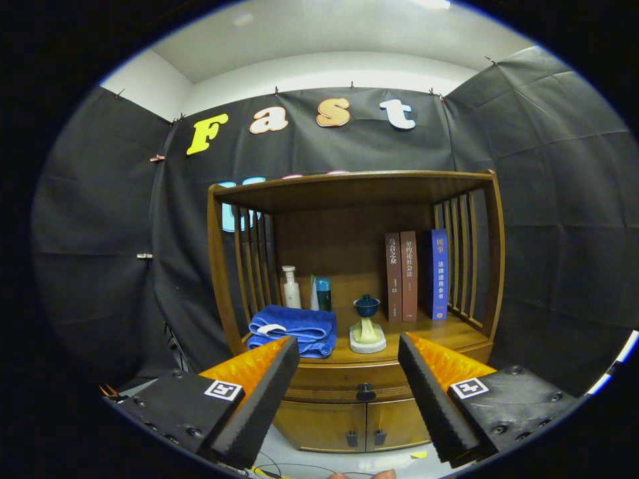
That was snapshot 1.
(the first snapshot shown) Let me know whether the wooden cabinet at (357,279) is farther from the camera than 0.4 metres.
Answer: yes
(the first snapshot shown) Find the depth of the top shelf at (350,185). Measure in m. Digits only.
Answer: 0.386
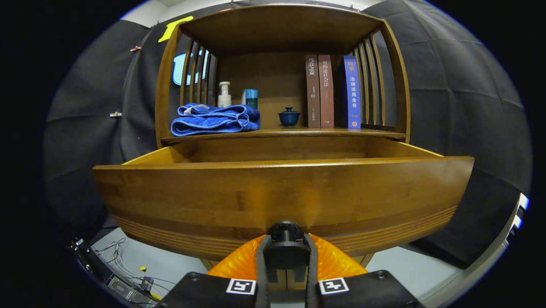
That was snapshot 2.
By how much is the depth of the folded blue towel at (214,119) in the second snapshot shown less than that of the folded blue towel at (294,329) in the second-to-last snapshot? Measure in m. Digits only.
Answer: 0.086
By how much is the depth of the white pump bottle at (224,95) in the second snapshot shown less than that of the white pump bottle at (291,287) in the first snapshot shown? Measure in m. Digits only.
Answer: 0.076
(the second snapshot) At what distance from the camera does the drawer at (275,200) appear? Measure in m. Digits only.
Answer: 0.125
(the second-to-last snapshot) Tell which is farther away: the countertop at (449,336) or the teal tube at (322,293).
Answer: teal tube
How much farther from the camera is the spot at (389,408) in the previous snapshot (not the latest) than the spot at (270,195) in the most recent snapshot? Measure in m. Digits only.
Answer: 0.184
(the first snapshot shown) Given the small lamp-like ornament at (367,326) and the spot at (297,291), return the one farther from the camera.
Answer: spot at (297,291)
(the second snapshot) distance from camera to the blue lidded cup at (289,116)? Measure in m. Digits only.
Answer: 0.509
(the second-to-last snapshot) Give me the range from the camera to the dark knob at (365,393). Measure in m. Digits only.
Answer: 0.323
